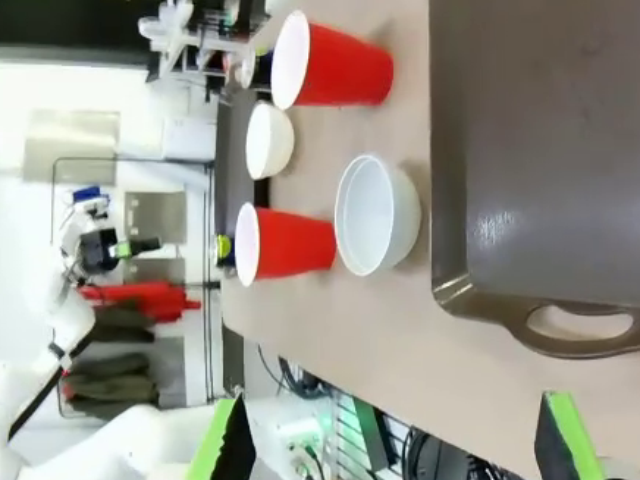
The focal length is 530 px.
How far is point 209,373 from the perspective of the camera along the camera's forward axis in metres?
4.270

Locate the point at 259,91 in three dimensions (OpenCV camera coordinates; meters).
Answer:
(-0.107, -0.253, 0.888)

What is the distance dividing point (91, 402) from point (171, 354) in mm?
775

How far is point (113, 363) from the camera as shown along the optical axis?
12.830 feet

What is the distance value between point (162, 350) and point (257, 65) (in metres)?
3.618

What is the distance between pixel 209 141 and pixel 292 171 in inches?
143.03

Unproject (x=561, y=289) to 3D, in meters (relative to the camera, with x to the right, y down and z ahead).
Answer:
(0.164, 0.034, 0.337)

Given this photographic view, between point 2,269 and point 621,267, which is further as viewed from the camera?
point 2,269

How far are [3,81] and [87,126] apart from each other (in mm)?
822

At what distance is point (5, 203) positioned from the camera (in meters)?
3.614

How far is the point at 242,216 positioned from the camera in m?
0.665

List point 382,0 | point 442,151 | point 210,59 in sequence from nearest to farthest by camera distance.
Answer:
point 442,151 → point 382,0 → point 210,59

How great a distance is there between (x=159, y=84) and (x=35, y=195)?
132.2cm

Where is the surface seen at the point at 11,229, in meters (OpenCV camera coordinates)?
(-2.386, -0.095, 3.635)

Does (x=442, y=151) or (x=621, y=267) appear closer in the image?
(x=621, y=267)

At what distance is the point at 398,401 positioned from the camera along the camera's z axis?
0.527 m

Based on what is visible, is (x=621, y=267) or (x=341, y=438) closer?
(x=621, y=267)

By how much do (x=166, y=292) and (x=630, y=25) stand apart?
13.324 feet

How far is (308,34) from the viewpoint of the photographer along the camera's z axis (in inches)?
19.16

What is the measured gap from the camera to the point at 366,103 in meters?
0.555

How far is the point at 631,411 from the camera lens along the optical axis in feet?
0.918

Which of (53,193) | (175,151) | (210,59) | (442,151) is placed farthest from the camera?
(175,151)

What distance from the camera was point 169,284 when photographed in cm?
414.7
